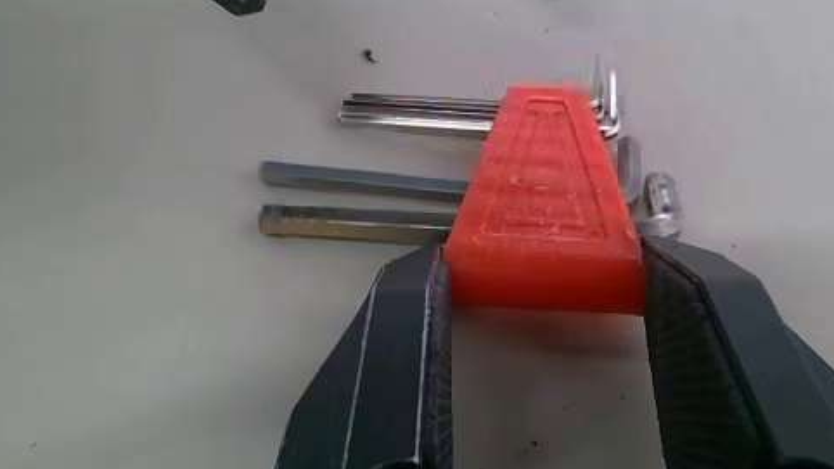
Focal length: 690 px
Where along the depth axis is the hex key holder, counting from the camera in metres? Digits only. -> 0.099
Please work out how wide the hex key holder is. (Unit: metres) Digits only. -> 0.023
